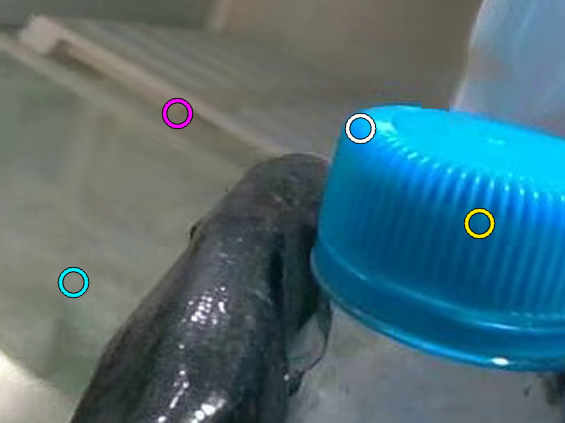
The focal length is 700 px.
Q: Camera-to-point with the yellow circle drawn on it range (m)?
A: Approximately 0.059 meters.
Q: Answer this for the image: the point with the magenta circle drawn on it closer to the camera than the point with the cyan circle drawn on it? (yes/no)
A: yes
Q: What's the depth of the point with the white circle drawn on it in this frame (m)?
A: Approximately 0.069 meters.
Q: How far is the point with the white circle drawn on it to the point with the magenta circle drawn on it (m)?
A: 0.391 meters or so.
